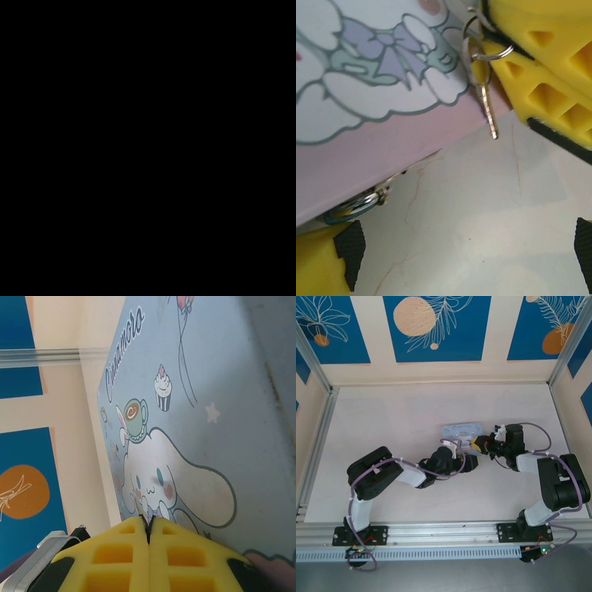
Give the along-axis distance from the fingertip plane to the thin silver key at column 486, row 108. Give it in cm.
0.5 centimetres
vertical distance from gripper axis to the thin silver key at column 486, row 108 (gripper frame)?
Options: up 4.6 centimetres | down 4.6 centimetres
up 4.6 centimetres
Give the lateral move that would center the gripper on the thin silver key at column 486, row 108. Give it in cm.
right 0.5 centimetres
